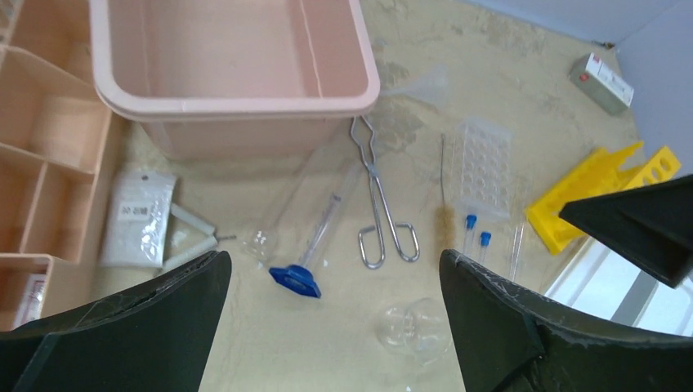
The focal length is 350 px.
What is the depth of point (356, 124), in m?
0.46
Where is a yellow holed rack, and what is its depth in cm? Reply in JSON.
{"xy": [597, 177], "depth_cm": 54.9}
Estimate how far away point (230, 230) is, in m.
0.37
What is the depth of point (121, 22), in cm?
27.4
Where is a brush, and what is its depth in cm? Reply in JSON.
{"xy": [446, 230], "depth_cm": 46.0}
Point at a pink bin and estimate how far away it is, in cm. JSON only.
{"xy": [241, 77], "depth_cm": 42.4}
